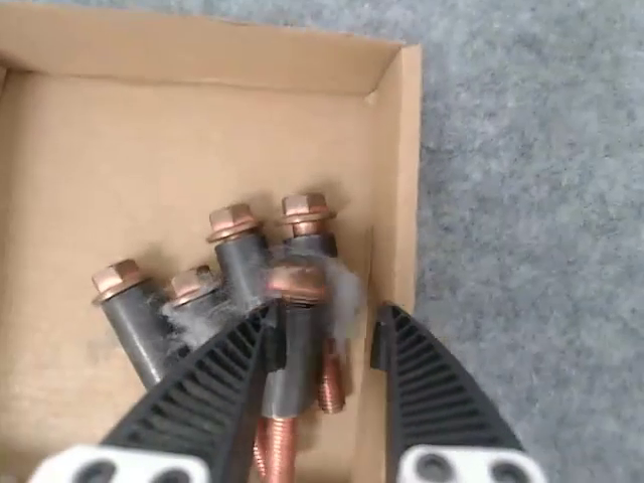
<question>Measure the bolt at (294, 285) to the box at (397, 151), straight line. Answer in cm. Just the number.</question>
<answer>5</answer>
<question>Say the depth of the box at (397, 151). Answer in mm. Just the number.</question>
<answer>137</answer>
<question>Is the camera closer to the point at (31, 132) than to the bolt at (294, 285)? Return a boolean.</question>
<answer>false</answer>
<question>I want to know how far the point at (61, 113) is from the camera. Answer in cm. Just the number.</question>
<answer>17</answer>
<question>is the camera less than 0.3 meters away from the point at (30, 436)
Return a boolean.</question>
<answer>true</answer>
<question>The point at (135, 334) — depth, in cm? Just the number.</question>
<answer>15</answer>
